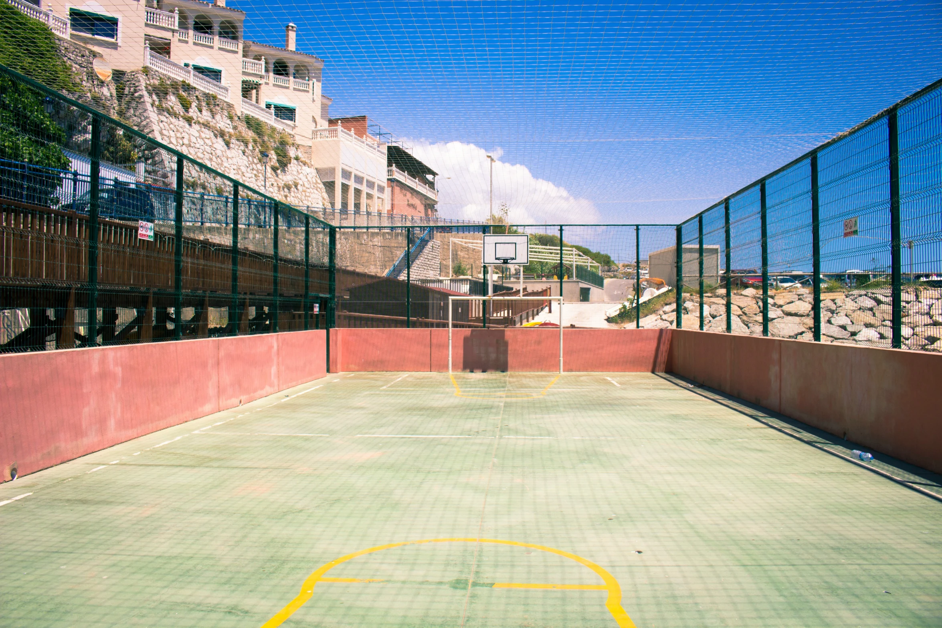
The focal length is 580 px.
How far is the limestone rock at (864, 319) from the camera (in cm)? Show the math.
Opposite edges: (850, 315), (880, 319)
Physical size ≈ 37.7 cm
Size in the image = sqrt((880 - 850)^2 + (319 - 315)^2) = 30 px
Depth = focal length * physical size / size in the image = 580 * 37.7 / 30 = 728.9 cm
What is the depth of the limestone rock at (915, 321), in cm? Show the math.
Opposite edges: (903, 323), (930, 318)
Physical size ≈ 28.8 cm
Size in the image = sqrt((930 - 903)^2 + (323 - 318)^2) = 27 px
Depth = focal length * physical size / size in the image = 580 * 28.8 / 27 = 618.7 cm
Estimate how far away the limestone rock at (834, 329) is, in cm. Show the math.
Opposite edges: (821, 327), (850, 336)
Physical size ≈ 40.4 cm
Size in the image = sqrt((850 - 821)^2 + (336 - 327)^2) = 30 px
Depth = focal length * physical size / size in the image = 580 * 40.4 / 30 = 781.1 cm
